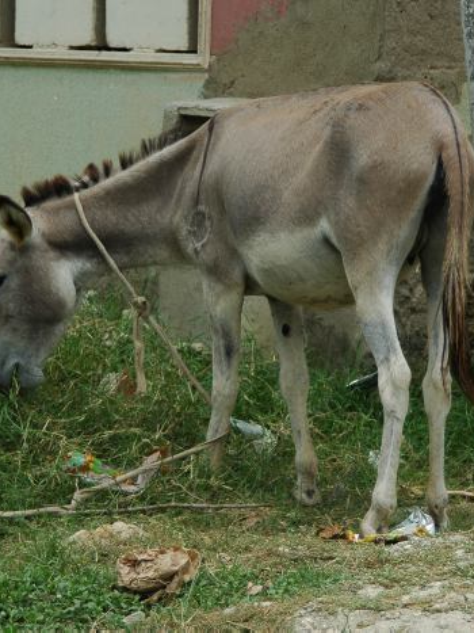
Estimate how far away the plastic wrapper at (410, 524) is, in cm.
587.1
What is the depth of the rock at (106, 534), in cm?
548.8
